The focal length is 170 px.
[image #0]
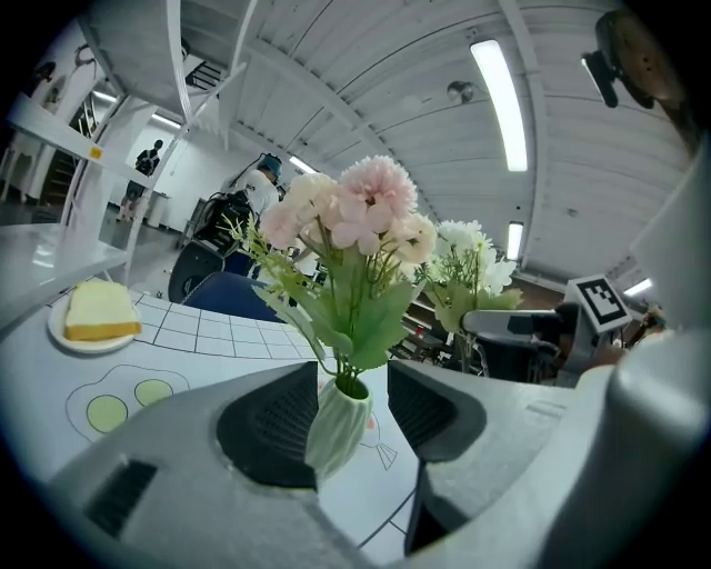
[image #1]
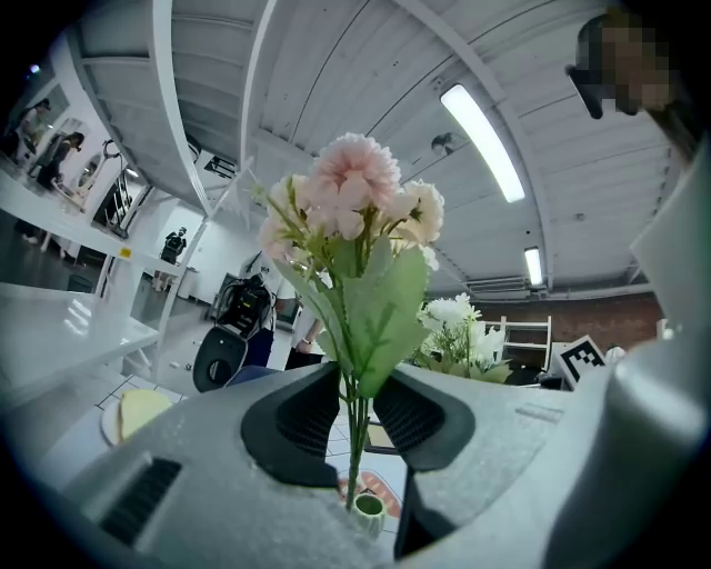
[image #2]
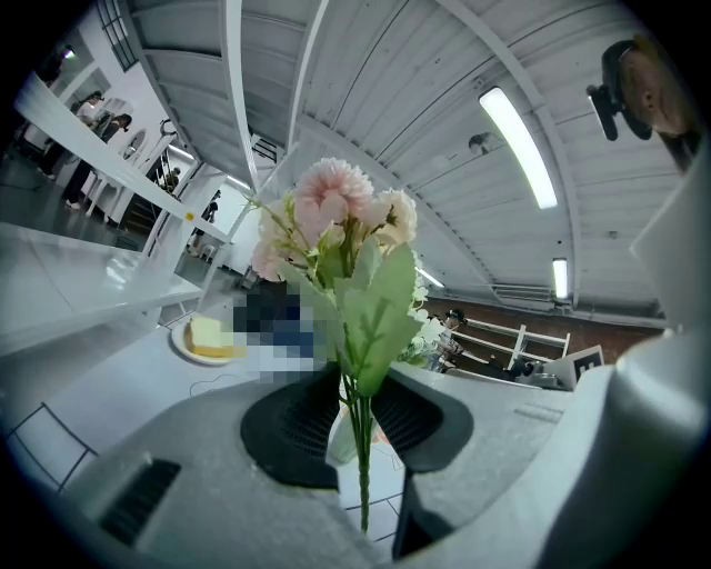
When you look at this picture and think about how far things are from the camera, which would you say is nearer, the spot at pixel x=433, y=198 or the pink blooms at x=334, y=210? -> the pink blooms at x=334, y=210
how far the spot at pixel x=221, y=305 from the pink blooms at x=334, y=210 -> 301.5 cm
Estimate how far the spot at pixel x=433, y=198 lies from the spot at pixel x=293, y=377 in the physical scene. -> 281.1 cm
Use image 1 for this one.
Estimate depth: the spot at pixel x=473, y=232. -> 232.1 cm
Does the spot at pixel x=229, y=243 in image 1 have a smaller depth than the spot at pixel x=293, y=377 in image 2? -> no
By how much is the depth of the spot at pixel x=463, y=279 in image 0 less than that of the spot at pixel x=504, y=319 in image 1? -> 290.7 cm
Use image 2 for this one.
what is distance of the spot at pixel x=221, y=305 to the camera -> 222.6 cm
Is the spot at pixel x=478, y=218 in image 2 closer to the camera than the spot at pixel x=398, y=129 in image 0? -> no
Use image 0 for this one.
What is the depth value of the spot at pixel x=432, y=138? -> 157.8 cm
